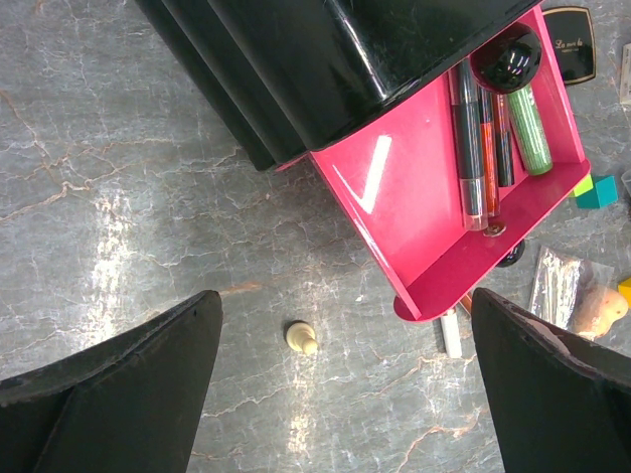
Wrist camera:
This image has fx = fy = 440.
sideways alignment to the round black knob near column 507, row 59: 3in to the right.
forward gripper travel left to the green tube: 7in.
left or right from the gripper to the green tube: Right.
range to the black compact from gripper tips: 14in.
